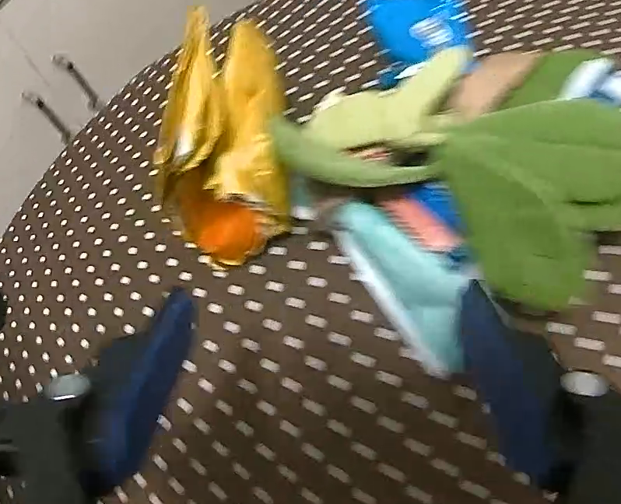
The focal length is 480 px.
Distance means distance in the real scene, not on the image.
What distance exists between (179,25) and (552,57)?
0.749 metres

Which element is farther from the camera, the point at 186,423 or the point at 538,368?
the point at 186,423

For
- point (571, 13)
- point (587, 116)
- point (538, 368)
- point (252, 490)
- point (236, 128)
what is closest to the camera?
point (538, 368)

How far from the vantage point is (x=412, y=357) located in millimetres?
159

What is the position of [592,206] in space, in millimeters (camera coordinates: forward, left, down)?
(129, -87, -11)

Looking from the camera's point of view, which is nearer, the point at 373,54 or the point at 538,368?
the point at 538,368

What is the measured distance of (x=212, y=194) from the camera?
0.179 meters

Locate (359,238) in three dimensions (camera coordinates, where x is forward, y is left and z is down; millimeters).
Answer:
(170, -18, -5)

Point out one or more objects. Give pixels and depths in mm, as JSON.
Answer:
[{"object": "blue wrapper", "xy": [422, 23], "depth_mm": 227}, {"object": "pale teal wrapper", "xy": [402, 288], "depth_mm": 162}, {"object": "yellow snack bag", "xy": [231, 124], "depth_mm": 171}]

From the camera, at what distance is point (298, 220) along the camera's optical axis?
0.660 ft

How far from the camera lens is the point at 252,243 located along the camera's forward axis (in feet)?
0.633

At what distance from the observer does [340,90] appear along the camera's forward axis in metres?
0.236

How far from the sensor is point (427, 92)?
0.532 feet

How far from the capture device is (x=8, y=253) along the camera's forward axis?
0.258 meters

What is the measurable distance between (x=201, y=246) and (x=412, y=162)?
0.300ft

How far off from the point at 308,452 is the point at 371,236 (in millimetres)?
78

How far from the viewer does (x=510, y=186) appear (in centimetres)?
13.5

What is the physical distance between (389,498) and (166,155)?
139 mm
